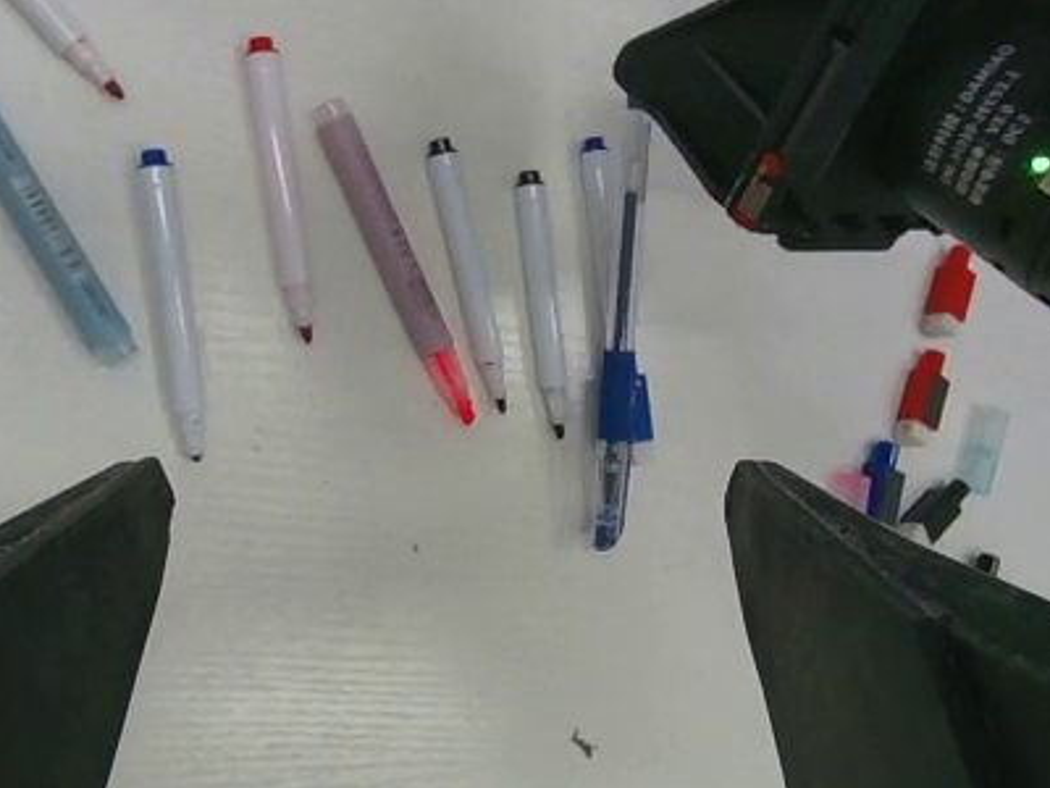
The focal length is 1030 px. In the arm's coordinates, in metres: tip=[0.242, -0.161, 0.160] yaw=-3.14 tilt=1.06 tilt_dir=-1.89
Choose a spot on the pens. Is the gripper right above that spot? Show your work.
Pens: pixel (434, 337)
Spot straight below the gripper: (193, 473)
Gap right in the image ~ 0.071 m
Gap up in the image ~ 0.041 m
Image right, in the arm's axes = (cos(yaw), sin(yaw)) = (cos(-3.14), sin(-3.14)) = (-1.000, -0.002)
Image up, in the arm's axes = (-sin(yaw), cos(yaw)) = (0.002, -1.000)
Move = gap right * image right + gap up * image up = 0.071 * (-1.000, -0.002) + 0.041 * (0.002, -1.000) = (-0.071, -0.041) m
Goal = tip + move = (0.242, -0.161) + (-0.071, -0.041) = (0.171, -0.202) m
Distance to move = sqrt((-0.071)**2 + (-0.041)**2) = 0.082 m
Lined up (within 0.02 m)? 0.082 >= 0.02, so no
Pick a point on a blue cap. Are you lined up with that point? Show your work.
Blue cap: pixel (620, 403)
Spot straight below the gripper: (193, 473)
Gap right in the image ~ 0.138 m
Gap up in the image ~ 0.022 m
Image right, in the arm's axes = (cos(yaw), sin(yaw)) = (cos(-3.14), sin(-3.14)) = (-1.000, -0.002)
Image up, in the arm's axes = (-sin(yaw), cos(yaw)) = (0.002, -1.000)
Move = gap right * image right + gap up * image up = 0.138 * (-1.000, -0.002) + 0.022 * (0.002, -1.000) = (-0.138, -0.022) m
Goal = tip + move = (0.242, -0.161) + (-0.138, -0.022) = (0.104, -0.183) m
Distance to move = sqrt((-0.138)**2 + (-0.022)**2) = 0.140 m
Lined up (within 0.02 m)? 0.140 >= 0.02, so no
